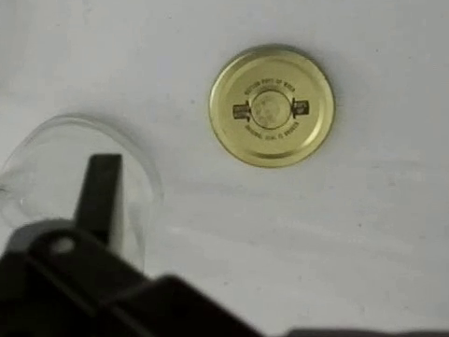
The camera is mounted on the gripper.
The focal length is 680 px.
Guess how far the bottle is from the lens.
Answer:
36.1cm
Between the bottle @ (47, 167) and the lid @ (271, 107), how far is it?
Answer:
12.3cm
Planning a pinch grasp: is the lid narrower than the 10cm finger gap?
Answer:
yes
